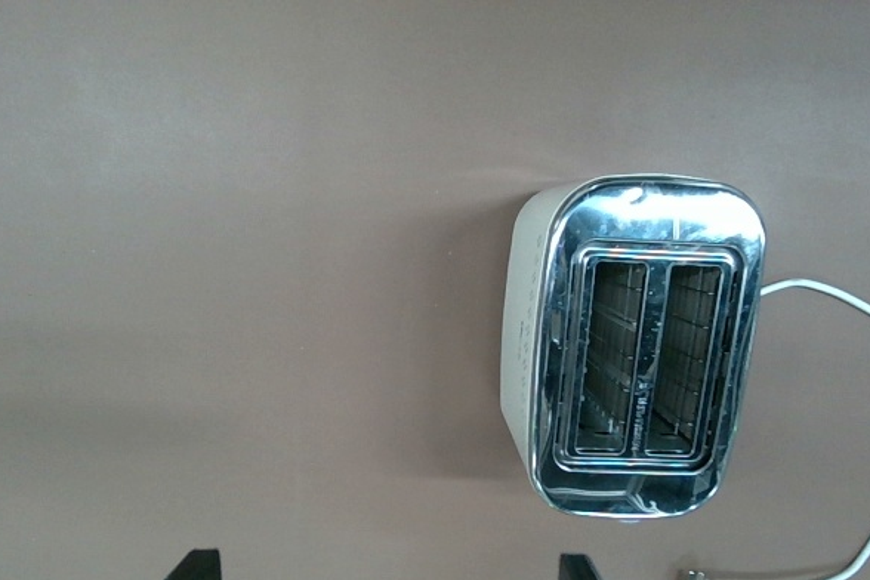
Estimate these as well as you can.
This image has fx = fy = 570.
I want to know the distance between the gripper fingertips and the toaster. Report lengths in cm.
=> ~28.8 cm
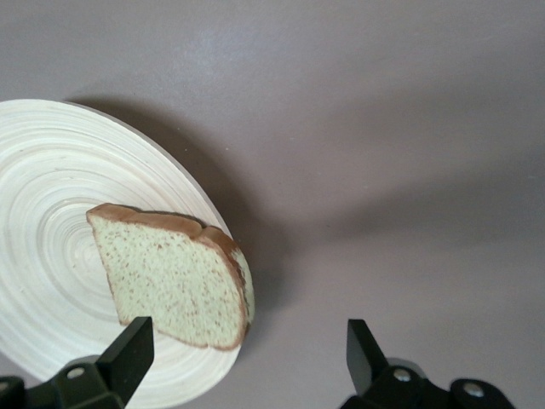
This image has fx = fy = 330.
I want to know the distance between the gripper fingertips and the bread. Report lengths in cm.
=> ~11.1 cm
